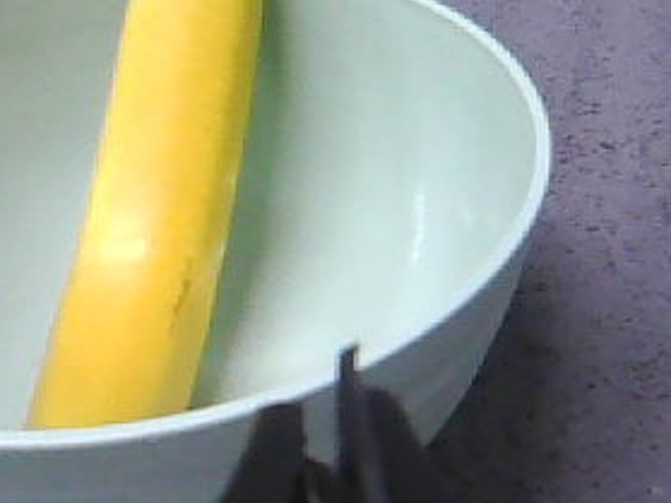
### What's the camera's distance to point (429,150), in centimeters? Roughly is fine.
It's about 34 centimeters away.

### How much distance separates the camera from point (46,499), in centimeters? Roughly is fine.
It's 22 centimeters away.

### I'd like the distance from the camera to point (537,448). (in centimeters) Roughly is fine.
Estimated at 33 centimeters.

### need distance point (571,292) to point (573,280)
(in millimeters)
About 6 millimeters, straight-line.

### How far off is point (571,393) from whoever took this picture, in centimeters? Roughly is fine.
34 centimeters from the camera.

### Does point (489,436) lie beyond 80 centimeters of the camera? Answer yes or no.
No

